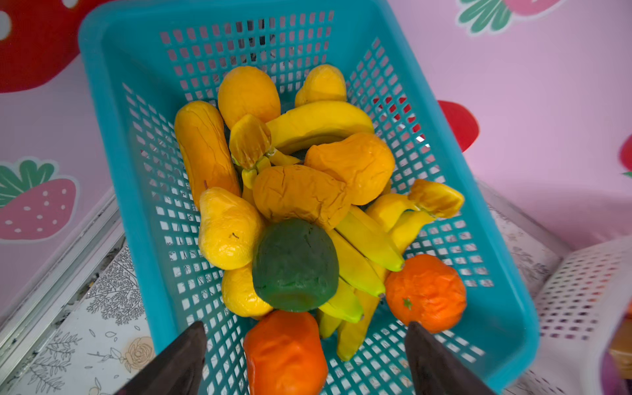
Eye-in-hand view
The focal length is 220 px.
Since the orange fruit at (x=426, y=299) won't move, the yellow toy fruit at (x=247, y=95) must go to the right in the image to meet it.
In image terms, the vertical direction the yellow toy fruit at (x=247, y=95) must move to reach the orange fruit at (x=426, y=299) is down.
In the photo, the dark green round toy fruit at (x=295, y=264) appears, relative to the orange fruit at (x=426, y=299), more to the left.
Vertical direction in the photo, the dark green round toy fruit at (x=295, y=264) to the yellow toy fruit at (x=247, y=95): up.
